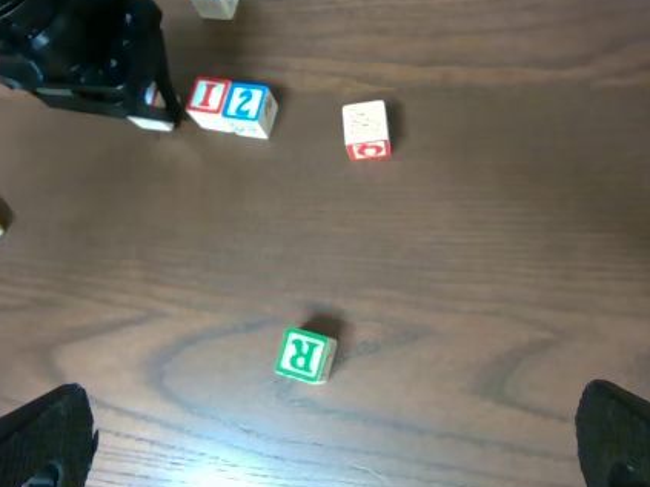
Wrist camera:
[request] depth from camera for point x=132, y=126
[reply] 0.419 m.
[request] What is the depth value of point x=162, y=97?
[reply] About 0.374 m from the camera.
[request] What distance separates point x=334, y=407 from point x=328, y=180?
[reply] Roughly 0.161 m.
[request] Is point x=65, y=361 more than 0.8 m from where the picture was taken? Answer yes or no.
[reply] No.
[request] How far is point x=65, y=361 located from point x=162, y=97?
[reply] Estimated: 0.214 m.
[request] Taking depth into account, what's the distance between point x=132, y=126 and point x=46, y=246?
[reply] About 0.121 m apart.
[request] Which lies at a shorter distance from the camera: point x=521, y=357 or point x=328, y=180?
[reply] I'd say point x=521, y=357.
